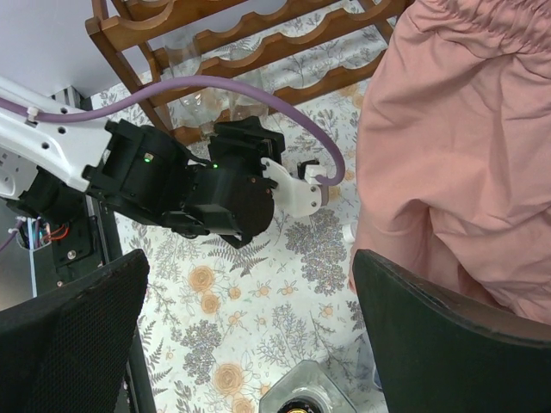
Operator: I'm wondering how far the spot at (80,297) is from the spot at (516,239). Give it in centimeters. No need to be exact. Use a full sentence.
Robot: A straight line from the spot at (516,239) to the spot at (80,297) would be 33 cm long.
Operator: Looking at this photo, would you say the spot at (520,23) is nearer to the camera than the spot at (268,371)? Yes or no?
Robot: Yes.
Operator: In the actual world, the spot at (397,318) is how far from the spot at (520,23) (centimeters)? No need to be exact. Use a full sentence.
Robot: Going straight from the spot at (397,318) to the spot at (520,23) covers 17 cm.
Operator: Find the depth of the spot at (17,61). Give it in centimeters. No need to be exact. Use a full sentence.
Robot: The z-distance from the camera to the spot at (17,61) is 69 cm.
Operator: Is the spot at (287,32) nearer than 130 cm to the camera or not? Yes or no?
Robot: Yes.
Operator: what is distance of the spot at (397,318) to the camera
Give it in centimeters. No need to be exact. Use a full sentence.
Robot: From the viewpoint of this photo, the spot at (397,318) is 11 cm away.
Operator: How much distance separates the camera from the spot at (516,239) (centimeters)? No need to be exact. Use a full sentence.
Robot: In this image, the depth of the spot at (516,239) is roughly 31 cm.
